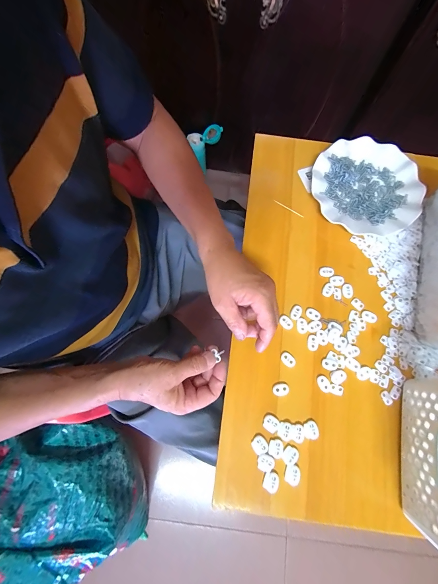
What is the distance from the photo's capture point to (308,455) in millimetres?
348

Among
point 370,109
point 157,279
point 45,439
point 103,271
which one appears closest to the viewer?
point 103,271

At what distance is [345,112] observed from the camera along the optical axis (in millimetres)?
769

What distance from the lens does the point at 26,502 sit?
518 millimetres

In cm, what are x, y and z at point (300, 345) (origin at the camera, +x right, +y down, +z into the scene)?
(12.2, 8.0, 38.6)

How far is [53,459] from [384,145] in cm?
88.3

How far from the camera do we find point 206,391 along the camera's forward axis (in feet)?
1.101

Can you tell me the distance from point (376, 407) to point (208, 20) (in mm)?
826

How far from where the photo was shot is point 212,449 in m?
0.428

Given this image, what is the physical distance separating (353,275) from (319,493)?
0.312 m

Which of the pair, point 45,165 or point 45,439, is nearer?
point 45,165

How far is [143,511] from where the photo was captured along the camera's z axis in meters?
0.697

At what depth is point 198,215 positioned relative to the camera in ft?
1.129

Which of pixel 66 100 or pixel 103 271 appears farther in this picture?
pixel 103 271

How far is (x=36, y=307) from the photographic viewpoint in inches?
10.44

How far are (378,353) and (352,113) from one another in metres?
0.753

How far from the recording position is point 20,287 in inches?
9.76

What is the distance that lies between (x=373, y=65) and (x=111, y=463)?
1136mm

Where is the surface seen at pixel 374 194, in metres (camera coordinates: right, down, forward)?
(0.269, -0.168, 0.448)

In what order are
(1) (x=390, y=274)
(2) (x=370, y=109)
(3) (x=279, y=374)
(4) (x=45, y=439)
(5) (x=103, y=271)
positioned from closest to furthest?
(5) (x=103, y=271)
(3) (x=279, y=374)
(1) (x=390, y=274)
(4) (x=45, y=439)
(2) (x=370, y=109)

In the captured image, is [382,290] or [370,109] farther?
[370,109]

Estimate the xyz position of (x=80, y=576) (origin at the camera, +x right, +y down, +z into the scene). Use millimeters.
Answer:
(-279, 571, 520)

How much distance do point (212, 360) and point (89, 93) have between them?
323 millimetres
